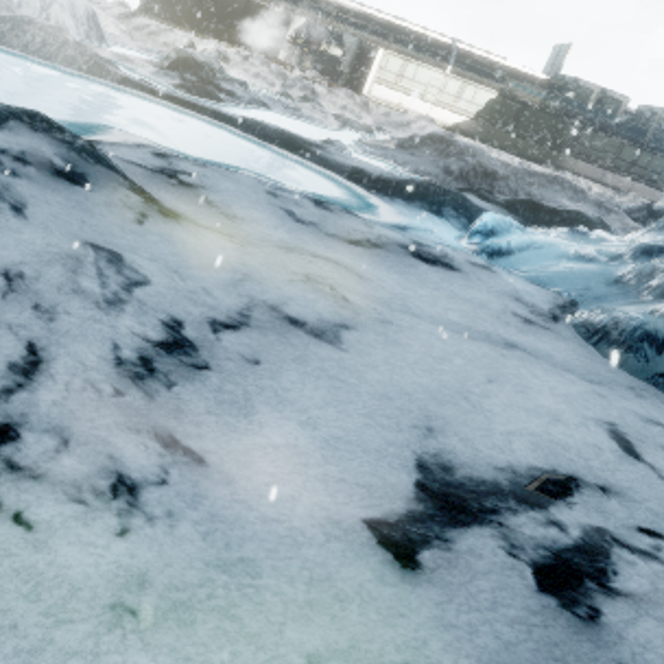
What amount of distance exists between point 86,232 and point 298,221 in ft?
16.9

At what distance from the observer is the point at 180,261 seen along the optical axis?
7.60m

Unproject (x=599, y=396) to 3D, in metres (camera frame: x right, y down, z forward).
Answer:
(3.27, 0.81, 9.28)

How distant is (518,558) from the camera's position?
4803 millimetres

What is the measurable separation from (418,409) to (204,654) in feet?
13.2

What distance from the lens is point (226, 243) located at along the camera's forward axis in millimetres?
9070

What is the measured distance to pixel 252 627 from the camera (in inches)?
135

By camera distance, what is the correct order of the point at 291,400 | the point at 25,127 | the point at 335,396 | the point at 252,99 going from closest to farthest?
the point at 291,400, the point at 335,396, the point at 25,127, the point at 252,99

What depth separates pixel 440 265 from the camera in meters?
12.4

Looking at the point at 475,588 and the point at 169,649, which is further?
the point at 475,588

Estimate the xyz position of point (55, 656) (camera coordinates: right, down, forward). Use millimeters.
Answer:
(-1169, 1368, 2804)

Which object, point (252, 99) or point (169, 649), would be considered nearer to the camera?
point (169, 649)

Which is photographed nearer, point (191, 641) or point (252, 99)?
point (191, 641)

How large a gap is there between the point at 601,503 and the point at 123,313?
13.9 ft

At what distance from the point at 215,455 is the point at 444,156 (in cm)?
2449

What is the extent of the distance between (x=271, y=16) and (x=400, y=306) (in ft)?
117

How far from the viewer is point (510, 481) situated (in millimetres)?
5931

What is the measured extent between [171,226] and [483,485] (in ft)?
16.6

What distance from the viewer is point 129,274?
6503 millimetres

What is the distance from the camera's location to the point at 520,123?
139ft

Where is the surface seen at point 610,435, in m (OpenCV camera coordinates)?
(2.90, 1.11, 7.91)

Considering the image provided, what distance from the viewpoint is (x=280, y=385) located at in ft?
20.2

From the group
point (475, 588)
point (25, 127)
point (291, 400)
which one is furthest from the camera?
point (25, 127)
